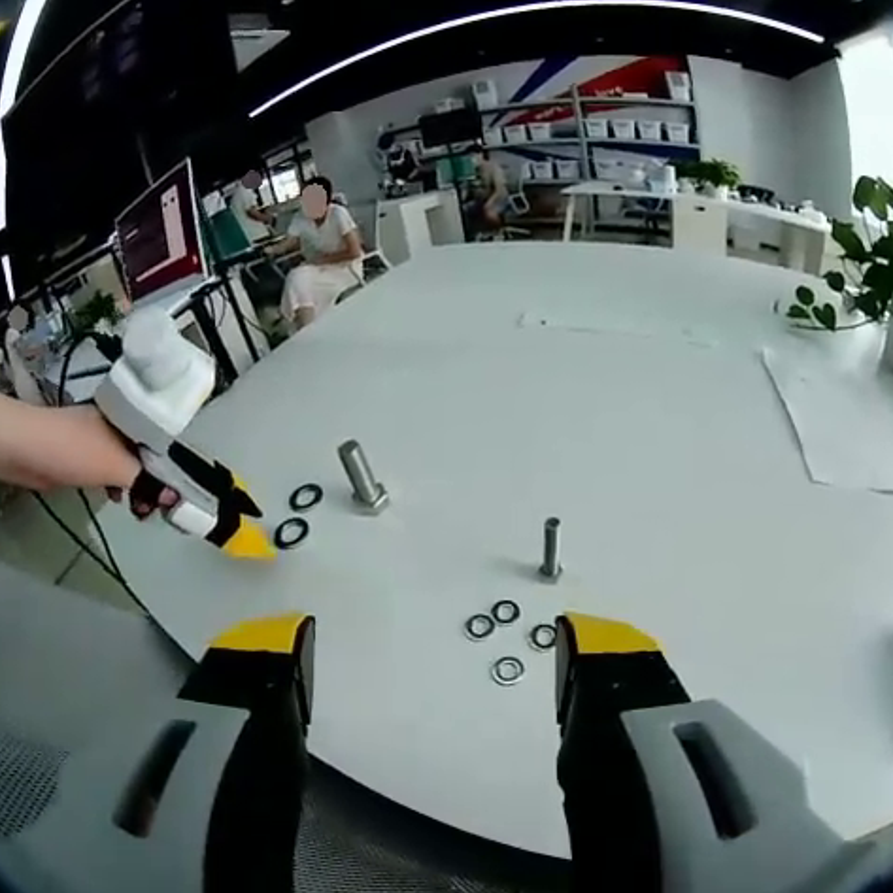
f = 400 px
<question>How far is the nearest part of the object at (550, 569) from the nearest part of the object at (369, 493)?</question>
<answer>Approx. 144 millimeters.</answer>
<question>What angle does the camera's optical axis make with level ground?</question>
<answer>Approx. 39 degrees.</answer>
